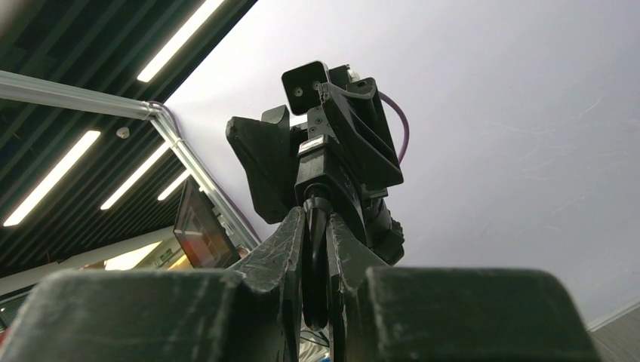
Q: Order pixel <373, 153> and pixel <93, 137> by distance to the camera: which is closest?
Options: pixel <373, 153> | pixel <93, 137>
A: pixel <373, 153>
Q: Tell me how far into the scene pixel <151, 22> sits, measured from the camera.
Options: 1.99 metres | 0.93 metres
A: 1.99 metres
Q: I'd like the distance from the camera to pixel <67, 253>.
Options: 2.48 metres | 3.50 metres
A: 3.50 metres
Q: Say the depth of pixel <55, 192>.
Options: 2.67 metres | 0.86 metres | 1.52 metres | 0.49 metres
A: 2.67 metres
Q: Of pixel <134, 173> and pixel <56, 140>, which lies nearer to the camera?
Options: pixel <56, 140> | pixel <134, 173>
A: pixel <56, 140>
